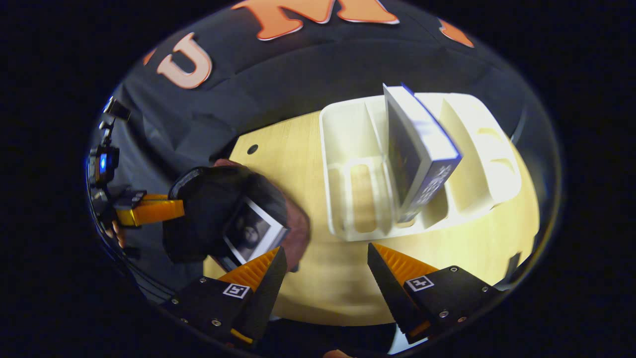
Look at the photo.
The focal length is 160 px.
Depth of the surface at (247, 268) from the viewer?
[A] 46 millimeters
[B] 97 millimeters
[B] 97 millimeters
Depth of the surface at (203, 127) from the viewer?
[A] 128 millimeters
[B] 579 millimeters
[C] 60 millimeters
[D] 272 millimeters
[B] 579 millimeters
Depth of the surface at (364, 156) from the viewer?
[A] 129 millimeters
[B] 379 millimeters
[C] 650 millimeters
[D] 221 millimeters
[B] 379 millimeters
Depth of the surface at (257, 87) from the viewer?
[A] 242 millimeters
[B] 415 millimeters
[B] 415 millimeters
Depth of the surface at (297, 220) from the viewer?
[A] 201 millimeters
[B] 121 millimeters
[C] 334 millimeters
[C] 334 millimeters
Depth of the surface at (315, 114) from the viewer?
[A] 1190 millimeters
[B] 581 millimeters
[B] 581 millimeters
